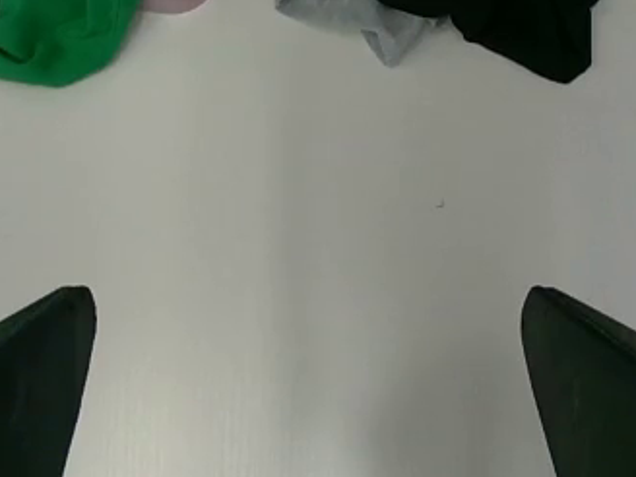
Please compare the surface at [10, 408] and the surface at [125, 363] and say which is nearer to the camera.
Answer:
The surface at [10, 408].
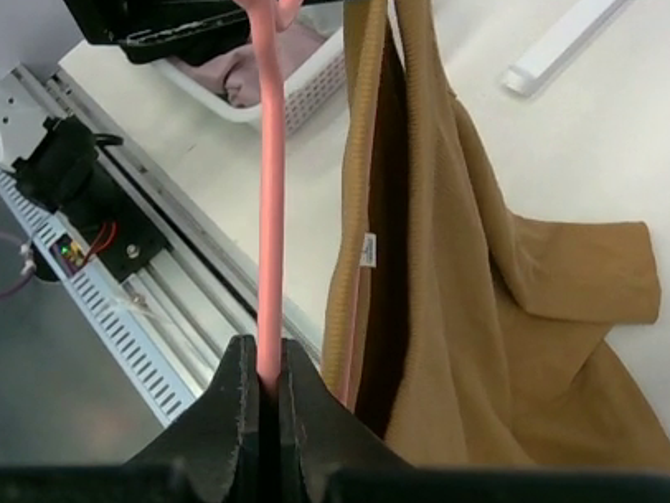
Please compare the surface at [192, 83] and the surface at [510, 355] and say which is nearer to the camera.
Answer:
The surface at [510, 355].
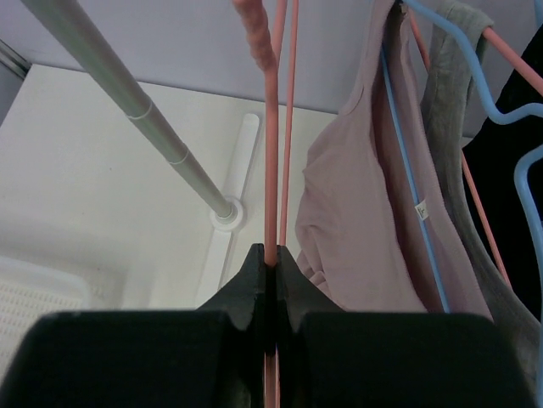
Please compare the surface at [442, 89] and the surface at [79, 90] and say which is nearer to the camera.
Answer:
The surface at [442, 89].
